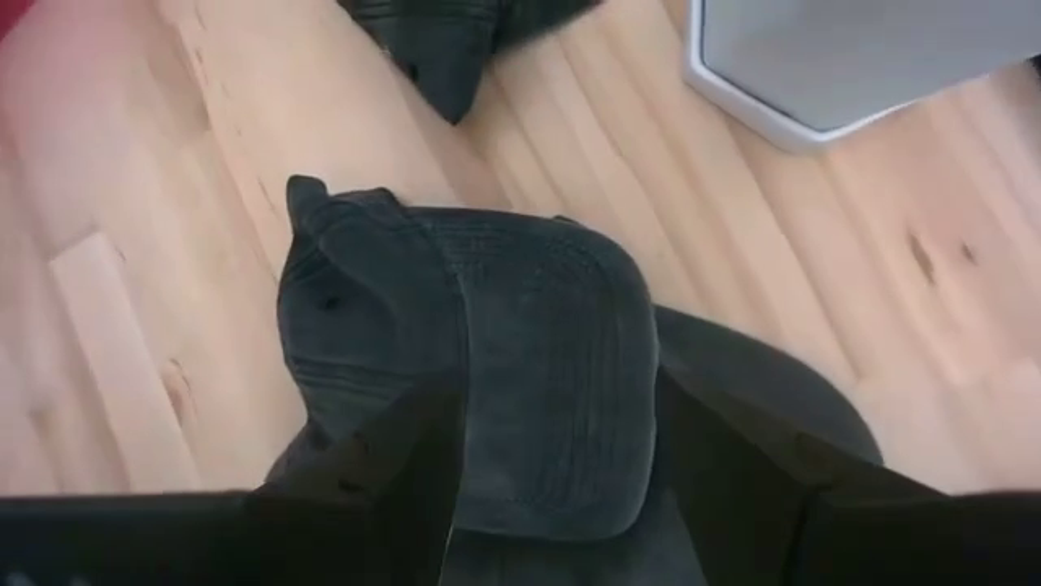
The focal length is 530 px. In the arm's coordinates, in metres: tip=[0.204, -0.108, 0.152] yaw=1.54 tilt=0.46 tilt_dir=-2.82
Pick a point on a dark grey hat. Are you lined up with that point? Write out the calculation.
Dark grey hat: at (474, 367)
Spot straight below the gripper: (587, 361)
Offset right in the picture ≈ -0.046 m
Offset up in the picture ≈ -0.002 m
Picture right, in the arm's axes = (cos(yaw), sin(yaw)) = (cos(1.54), sin(1.54)) = (0.031, 1.000)
Picture up, in the arm's axes = (-sin(yaw), cos(yaw)) = (-1.000, 0.031)
Move = offset right × picture right + offset up × picture up = -0.046 × (0.031, 1.000) + (-0.002) × (-1.000, 0.031) = (0.001, -0.046) m
New position = tip + move = (0.204, -0.108) + (0.001, -0.046) = (0.205, -0.154) m
Distance to move = √(0.001² + (-0.046)²) = 0.046 m
Lined up (within 0.02 m)? 0.046 ≥ 0.02, so no
